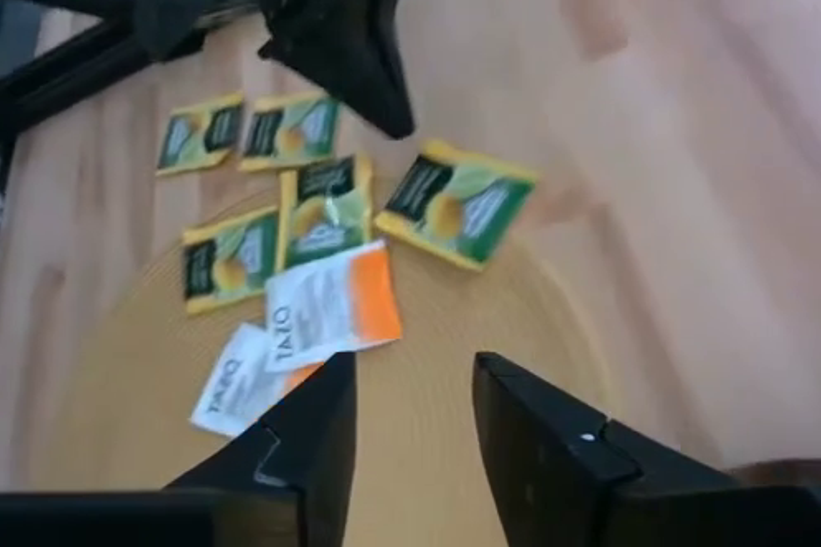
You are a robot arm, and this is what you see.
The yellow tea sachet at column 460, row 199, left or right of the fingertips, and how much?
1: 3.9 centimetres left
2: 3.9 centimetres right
2
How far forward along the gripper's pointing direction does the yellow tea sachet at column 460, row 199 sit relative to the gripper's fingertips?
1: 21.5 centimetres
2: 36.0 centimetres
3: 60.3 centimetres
1
